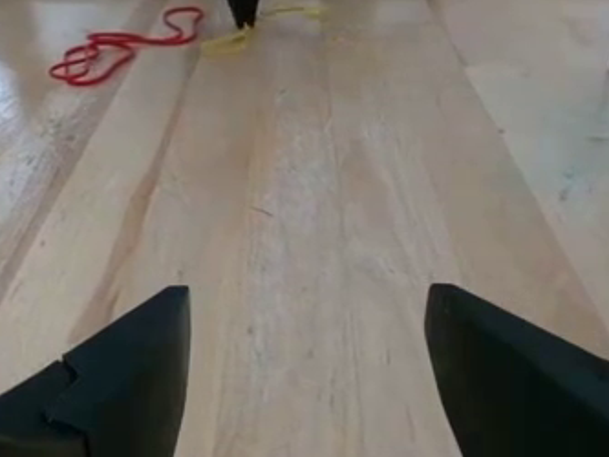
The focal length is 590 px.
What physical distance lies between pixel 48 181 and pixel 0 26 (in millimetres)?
269

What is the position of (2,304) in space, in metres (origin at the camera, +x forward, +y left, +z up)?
(0.233, 0.122, -0.031)

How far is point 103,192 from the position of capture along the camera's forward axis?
0.30m

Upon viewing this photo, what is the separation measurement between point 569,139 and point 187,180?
8.46 inches

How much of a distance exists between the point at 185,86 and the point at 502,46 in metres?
0.24

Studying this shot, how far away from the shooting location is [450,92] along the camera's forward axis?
395 mm

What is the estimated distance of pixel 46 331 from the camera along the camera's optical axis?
0.22 m

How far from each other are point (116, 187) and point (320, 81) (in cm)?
17.0

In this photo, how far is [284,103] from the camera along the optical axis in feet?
1.25

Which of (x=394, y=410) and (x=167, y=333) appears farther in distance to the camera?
(x=394, y=410)

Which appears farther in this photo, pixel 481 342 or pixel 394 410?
pixel 394 410

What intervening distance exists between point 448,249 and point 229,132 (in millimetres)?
148

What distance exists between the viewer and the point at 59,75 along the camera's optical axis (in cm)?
40.6

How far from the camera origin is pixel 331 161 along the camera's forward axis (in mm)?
324

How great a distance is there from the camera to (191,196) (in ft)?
0.97

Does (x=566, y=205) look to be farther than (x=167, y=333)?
Yes

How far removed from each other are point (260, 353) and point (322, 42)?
0.31 m

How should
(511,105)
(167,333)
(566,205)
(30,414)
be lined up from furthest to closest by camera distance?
(511,105) → (566,205) → (167,333) → (30,414)

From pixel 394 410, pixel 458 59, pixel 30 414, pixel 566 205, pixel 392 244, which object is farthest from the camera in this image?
pixel 458 59

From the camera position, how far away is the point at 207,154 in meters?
0.33

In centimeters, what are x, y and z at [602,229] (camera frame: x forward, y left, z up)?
(28.4, -13.5, 0.0)

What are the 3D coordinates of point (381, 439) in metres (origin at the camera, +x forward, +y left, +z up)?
(0.195, -0.024, -0.067)

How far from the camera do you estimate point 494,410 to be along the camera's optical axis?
0.09 metres
